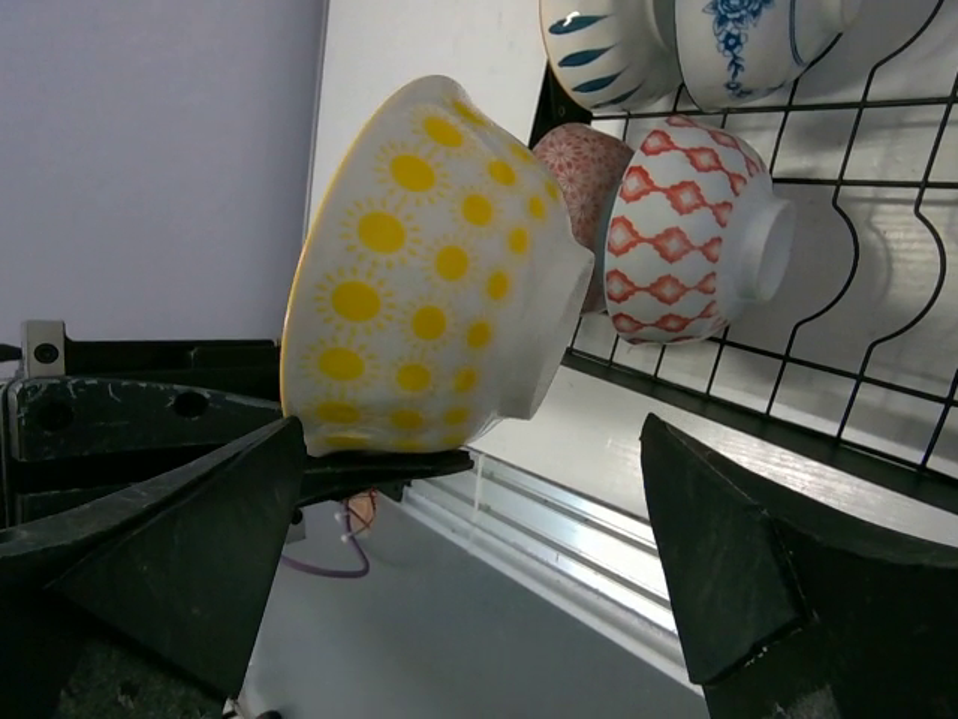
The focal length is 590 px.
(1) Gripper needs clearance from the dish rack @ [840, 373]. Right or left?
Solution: Left
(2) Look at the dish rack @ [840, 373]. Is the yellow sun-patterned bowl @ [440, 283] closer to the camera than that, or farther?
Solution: Closer
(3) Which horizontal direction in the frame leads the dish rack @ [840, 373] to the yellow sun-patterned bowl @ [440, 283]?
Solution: Left
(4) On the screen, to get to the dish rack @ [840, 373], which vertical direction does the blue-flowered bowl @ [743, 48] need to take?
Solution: Down
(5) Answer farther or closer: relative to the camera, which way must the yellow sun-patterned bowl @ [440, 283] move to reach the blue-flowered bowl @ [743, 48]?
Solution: Farther
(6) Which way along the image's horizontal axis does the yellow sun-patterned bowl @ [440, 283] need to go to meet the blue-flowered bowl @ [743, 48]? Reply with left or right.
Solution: Right
